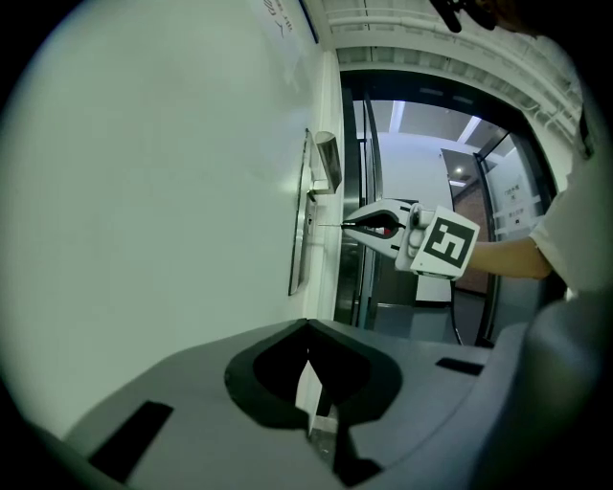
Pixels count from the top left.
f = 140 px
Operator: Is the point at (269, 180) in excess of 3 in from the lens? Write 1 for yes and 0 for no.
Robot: 1
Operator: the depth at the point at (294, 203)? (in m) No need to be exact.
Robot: 0.23
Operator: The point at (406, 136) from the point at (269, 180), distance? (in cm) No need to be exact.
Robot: 460
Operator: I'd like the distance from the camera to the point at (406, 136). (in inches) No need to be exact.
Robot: 108
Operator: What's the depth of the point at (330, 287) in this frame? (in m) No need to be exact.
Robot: 0.35
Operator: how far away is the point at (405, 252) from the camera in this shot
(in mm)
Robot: 190
